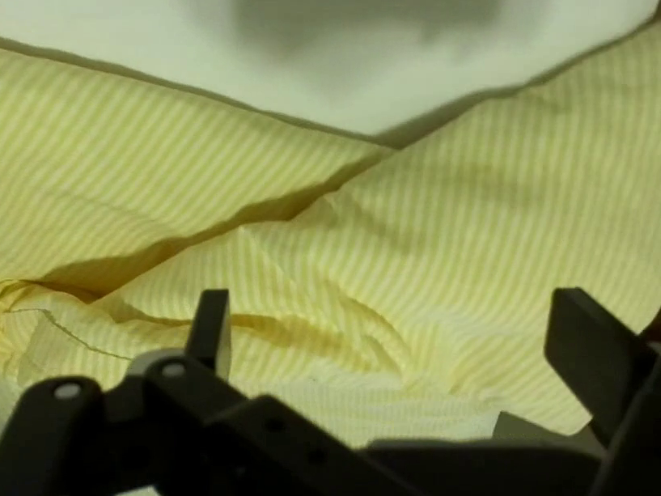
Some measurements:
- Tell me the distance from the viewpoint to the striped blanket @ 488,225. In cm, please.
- 35.9 cm.
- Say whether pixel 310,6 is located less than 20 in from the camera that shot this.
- Yes.
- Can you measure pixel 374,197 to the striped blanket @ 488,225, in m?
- 0.069 m.
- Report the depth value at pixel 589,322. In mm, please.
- 145 mm.
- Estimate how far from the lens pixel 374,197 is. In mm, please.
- 359 mm.
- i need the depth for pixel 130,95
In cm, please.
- 33.8 cm.
